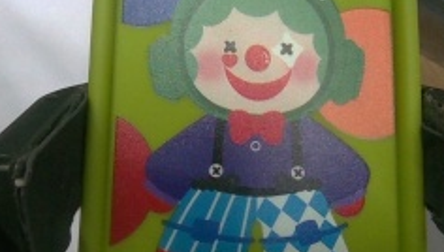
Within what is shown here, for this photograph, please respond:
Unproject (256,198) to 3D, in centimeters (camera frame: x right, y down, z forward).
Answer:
(0.7, 1.4, 8.3)

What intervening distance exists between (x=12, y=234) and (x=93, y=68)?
3.6cm

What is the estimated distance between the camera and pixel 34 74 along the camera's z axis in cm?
29.9

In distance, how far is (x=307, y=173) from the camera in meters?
0.082

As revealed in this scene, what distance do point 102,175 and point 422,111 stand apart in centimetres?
6.5

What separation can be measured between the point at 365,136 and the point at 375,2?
28mm

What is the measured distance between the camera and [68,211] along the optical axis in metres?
0.078

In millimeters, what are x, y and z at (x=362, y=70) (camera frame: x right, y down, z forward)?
(28, -11, 83)

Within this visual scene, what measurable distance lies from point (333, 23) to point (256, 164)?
1.30 inches

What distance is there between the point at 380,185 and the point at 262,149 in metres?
0.024

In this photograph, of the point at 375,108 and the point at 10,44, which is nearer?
the point at 375,108

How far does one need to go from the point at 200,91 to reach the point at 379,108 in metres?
0.036

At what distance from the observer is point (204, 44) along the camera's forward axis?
0.274ft

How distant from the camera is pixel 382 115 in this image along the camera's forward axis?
0.271ft

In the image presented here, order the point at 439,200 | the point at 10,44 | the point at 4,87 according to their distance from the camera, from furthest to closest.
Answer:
the point at 10,44 > the point at 4,87 > the point at 439,200

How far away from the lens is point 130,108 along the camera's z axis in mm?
84

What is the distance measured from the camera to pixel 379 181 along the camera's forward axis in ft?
0.270

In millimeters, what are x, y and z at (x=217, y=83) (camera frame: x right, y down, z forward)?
(-1, -9, 83)

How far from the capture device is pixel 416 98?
0.268ft

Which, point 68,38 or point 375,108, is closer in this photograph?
point 375,108

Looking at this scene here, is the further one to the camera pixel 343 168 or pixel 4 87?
pixel 4 87

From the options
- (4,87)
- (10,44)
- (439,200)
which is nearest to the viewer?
(439,200)

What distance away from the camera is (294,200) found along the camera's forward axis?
0.270 ft
